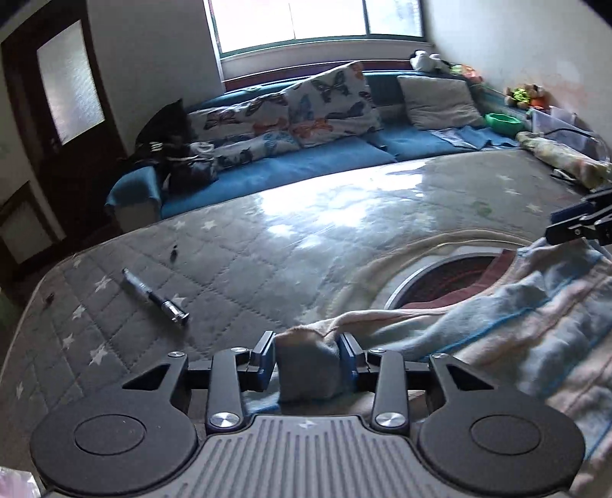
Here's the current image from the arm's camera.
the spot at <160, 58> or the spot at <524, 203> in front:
spot at <524, 203>
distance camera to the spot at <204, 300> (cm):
25
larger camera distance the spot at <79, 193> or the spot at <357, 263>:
spot at <79, 193>
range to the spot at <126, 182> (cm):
101
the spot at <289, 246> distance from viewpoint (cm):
30
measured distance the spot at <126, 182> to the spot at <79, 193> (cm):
128
